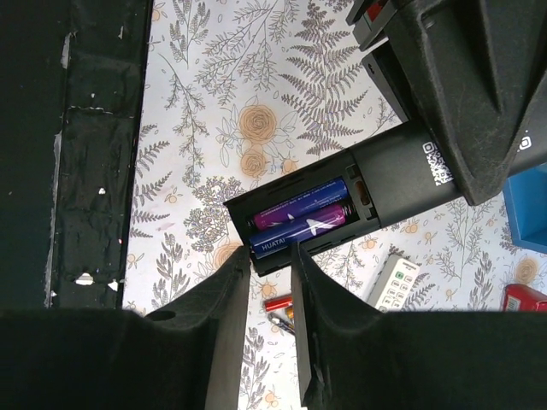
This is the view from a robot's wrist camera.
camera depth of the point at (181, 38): 31.9cm
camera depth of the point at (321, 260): 38.9cm
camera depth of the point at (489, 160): 12.9cm
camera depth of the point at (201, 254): 35.5cm
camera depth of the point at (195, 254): 35.4cm
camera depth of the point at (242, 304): 11.1cm
